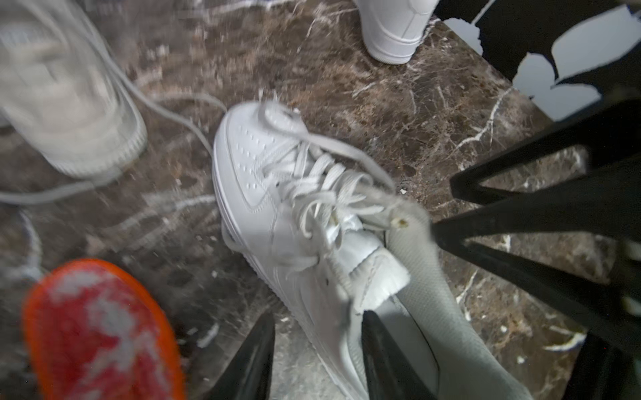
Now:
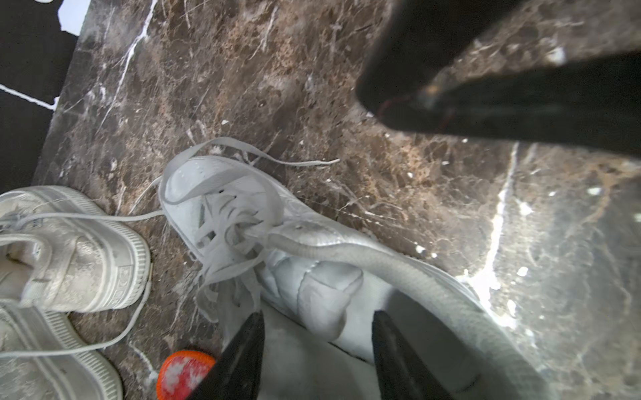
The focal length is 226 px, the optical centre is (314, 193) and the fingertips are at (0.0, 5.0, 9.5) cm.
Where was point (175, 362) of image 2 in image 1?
[91, 270]
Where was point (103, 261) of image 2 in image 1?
[110, 113]
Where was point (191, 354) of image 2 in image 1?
[120, 273]
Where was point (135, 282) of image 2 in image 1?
[112, 159]
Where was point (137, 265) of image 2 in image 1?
[129, 146]
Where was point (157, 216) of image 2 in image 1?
[178, 124]
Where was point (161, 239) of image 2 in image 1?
[167, 144]
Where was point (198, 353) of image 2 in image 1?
[130, 277]
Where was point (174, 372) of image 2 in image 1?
[80, 281]
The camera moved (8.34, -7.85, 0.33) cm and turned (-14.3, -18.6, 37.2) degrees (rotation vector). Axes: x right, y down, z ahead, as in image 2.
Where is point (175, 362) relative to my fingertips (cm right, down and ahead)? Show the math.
Same point in image 1: (91, 270)
Lens distortion: small, but non-square pixels can throw off triangulation
Estimated depth ≈ 22.7 cm
Right of the camera ≈ -14.0 cm
Down from the camera ≈ 16.0 cm
Offset = (right, down, depth) - fingertips = (-14.0, 16.0, 22.7) - (0.0, 5.0, 9.5) = (-14.0, 11.0, 13.2) cm
Between the fingers? no
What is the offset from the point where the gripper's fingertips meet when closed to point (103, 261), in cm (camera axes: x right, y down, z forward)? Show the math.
Same point in image 1: (110, 113)
Lens distortion: small, but non-square pixels can throw off triangulation
Estimated depth ≈ 22.1 cm
Right of the camera ≈ -20.8 cm
Down from the camera ≈ 6.3 cm
Offset = (right, down, depth) - fingertips = (-20.8, 6.3, 22.1) - (0.0, 5.0, 9.5) = (-20.8, 1.3, 12.6) cm
Between the fingers? no
